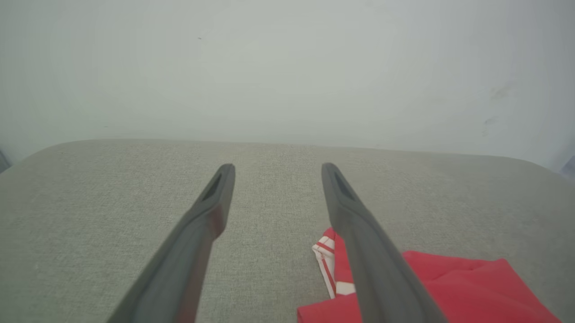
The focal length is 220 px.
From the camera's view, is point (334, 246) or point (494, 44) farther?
point (494, 44)

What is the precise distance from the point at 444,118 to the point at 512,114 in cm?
23.5

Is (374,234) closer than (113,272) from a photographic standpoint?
Yes

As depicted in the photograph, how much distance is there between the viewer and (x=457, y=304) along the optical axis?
17.8 cm

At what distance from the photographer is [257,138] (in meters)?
0.627

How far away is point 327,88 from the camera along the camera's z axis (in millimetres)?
567

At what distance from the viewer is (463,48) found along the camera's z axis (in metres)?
0.540

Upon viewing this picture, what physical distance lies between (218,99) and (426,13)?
1.747ft

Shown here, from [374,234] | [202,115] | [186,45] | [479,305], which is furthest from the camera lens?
[202,115]

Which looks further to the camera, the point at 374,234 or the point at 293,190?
the point at 293,190

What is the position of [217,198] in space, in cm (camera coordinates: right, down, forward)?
(-2.5, 1.6, 8.0)

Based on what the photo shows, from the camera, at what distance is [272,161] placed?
37.6 centimetres

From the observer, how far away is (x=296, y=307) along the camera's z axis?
18.6 cm

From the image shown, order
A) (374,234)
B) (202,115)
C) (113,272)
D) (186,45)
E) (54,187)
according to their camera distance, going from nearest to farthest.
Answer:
(374,234) → (113,272) → (54,187) → (186,45) → (202,115)

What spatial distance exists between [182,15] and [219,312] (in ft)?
1.760

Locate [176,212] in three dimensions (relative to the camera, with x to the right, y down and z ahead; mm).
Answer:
(-130, 70, 258)

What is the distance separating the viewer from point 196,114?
0.575 meters

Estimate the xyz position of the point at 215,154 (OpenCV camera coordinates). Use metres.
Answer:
(-0.125, 0.001, 0.387)

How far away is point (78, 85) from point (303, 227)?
0.640m

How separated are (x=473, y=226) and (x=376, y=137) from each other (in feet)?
1.334

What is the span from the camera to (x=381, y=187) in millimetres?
335

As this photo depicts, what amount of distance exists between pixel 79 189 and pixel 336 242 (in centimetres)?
33.4

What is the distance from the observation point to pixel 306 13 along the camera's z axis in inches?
18.68
